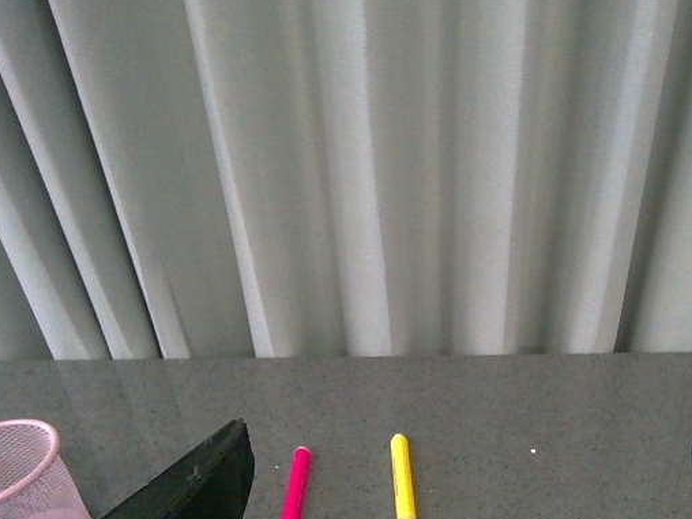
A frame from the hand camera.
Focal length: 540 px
the pink pen at (x=289, y=508) less than 0.5 meters from the end effector fingertips
Yes
